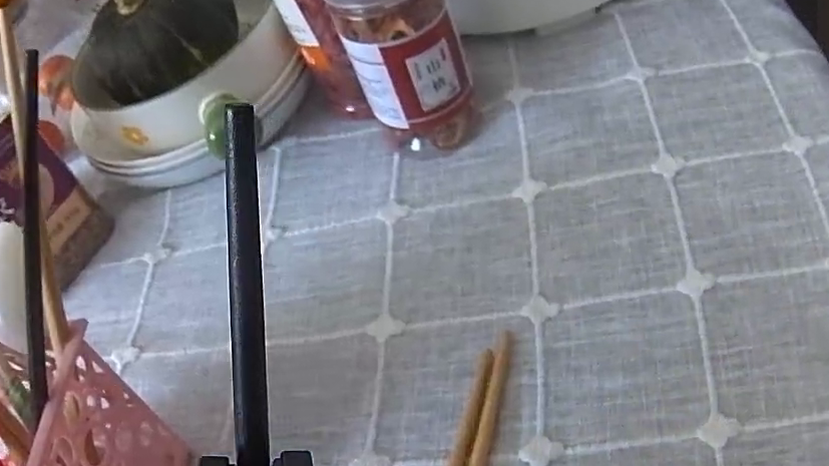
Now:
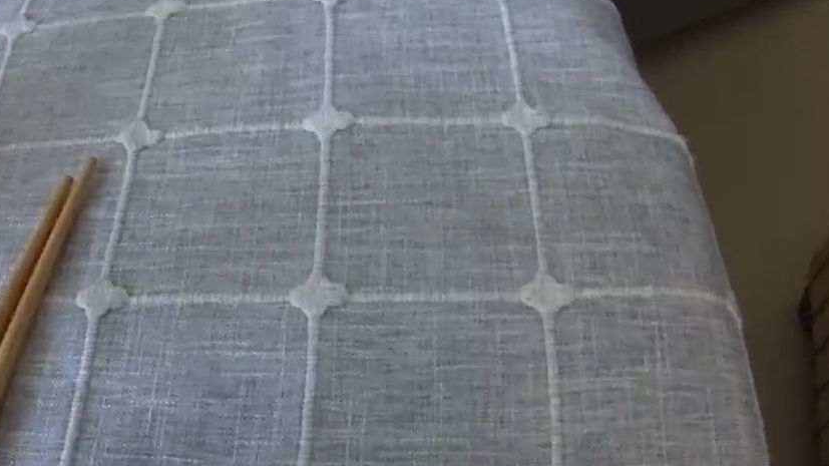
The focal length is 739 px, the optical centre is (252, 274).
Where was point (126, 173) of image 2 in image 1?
[538, 343]
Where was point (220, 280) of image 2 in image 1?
[639, 427]
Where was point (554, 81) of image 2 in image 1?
out of view
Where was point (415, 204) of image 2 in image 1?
[776, 346]
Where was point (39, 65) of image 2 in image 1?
[426, 248]
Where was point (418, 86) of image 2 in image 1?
[757, 244]
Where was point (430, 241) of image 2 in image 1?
[793, 374]
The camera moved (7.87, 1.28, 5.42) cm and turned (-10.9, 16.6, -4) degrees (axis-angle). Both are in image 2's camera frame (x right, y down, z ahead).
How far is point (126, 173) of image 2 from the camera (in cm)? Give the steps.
Same point in image 1: (538, 343)
Lens distortion: too large to triangulate
Depth by eye ≈ 27.0 cm
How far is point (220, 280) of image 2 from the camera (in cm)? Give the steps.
Same point in image 1: (639, 427)
Lens distortion: too large to triangulate
Depth by eye ≈ 24.1 cm
